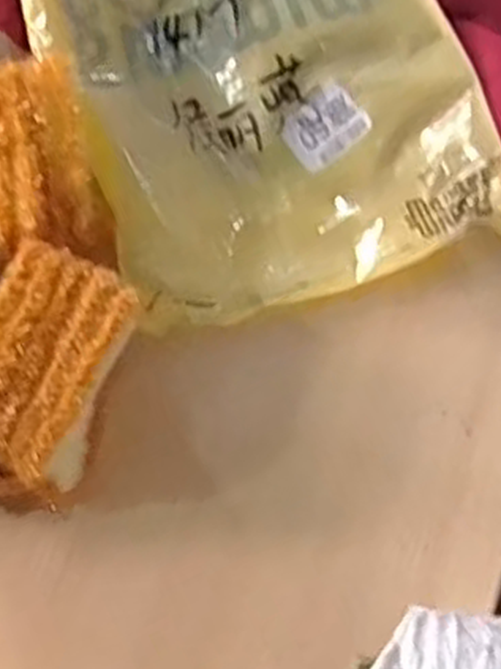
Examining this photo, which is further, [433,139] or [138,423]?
[433,139]

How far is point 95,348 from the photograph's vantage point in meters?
0.581

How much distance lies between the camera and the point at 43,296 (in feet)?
1.937

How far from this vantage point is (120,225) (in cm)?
69.7

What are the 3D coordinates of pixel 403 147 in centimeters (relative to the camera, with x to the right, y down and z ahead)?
(11.7, -14.1, 75.7)

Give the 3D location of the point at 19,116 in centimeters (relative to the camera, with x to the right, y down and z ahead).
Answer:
(-15.2, -14.2, 63.8)

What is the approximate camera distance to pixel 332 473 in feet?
2.154

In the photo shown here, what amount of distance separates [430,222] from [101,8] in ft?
1.001

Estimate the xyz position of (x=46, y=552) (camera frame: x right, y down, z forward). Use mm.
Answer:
(-137, 147, 628)

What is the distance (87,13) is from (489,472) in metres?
0.461

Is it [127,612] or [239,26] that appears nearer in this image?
[127,612]

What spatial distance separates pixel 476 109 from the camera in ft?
2.442

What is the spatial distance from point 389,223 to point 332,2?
7.51 inches

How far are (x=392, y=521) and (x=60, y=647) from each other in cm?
23.7

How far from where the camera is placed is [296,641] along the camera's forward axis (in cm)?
61.3

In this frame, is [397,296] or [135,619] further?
[397,296]

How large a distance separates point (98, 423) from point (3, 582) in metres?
0.127

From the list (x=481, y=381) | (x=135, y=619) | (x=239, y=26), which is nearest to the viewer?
(x=135, y=619)

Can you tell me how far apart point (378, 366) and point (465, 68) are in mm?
244

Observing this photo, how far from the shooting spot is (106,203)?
2.290ft

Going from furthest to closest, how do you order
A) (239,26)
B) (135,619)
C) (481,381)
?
(239,26) > (481,381) > (135,619)

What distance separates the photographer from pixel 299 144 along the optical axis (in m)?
0.768

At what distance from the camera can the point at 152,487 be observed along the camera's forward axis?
65.0 cm
